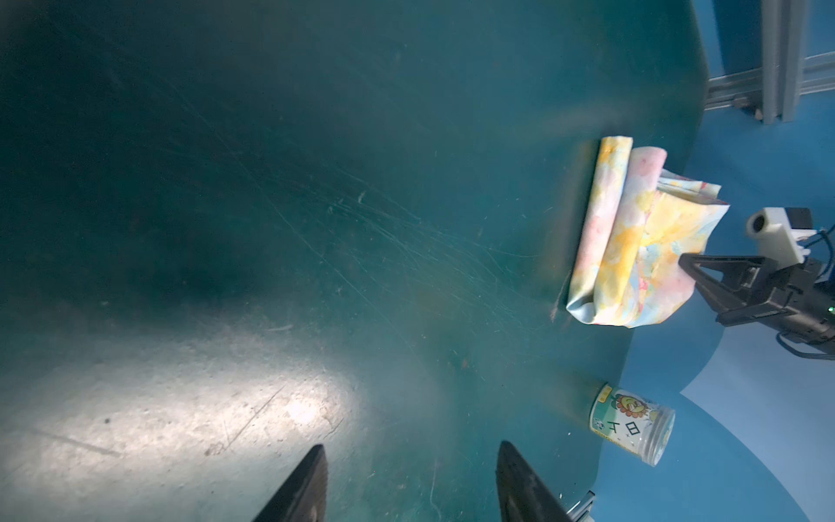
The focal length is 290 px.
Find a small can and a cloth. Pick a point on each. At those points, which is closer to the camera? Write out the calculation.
Small can: pixel (627, 419), depth ≈ 42.6 cm
Cloth: pixel (619, 296), depth ≈ 30.1 cm
Comparison: 30.1 < 42.6
Answer: cloth
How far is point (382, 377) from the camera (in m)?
0.18
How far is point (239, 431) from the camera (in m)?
0.14
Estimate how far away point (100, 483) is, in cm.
10.9
